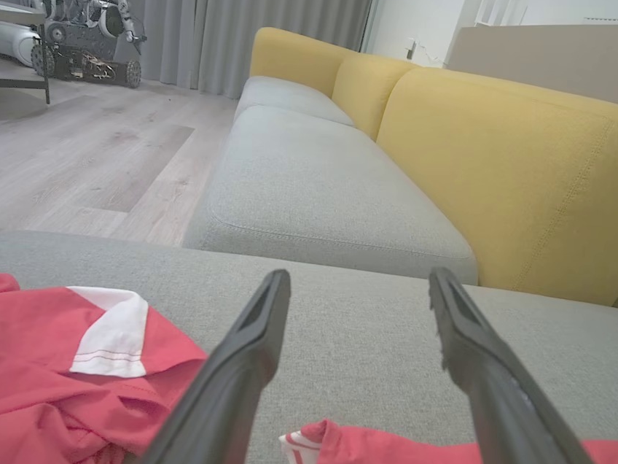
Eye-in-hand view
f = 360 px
In camera coordinates, the spot at (98,194) has a depth of 1306 mm.
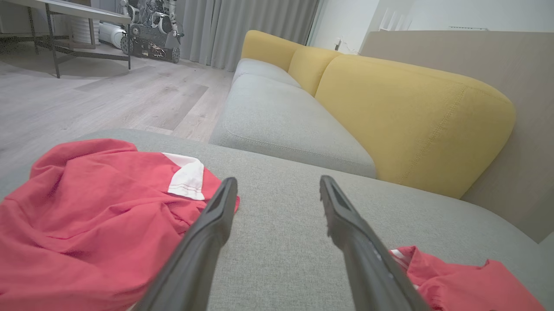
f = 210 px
In camera coordinates, the spot at (303,55) has a depth of 2105 mm.
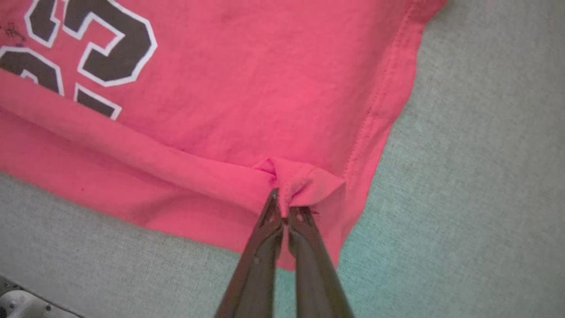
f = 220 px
In camera coordinates, the spot at (49,90) has a depth of 105 mm.
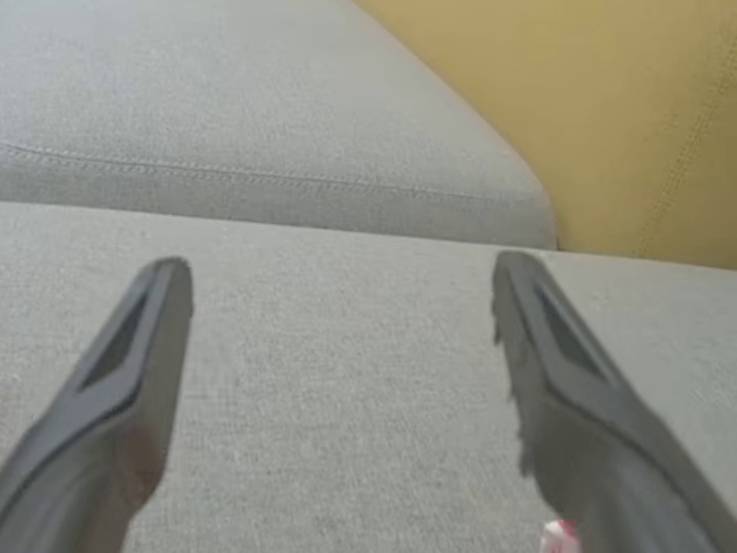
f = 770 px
In camera coordinates, the spot at (671,376) has a depth of 411 mm.
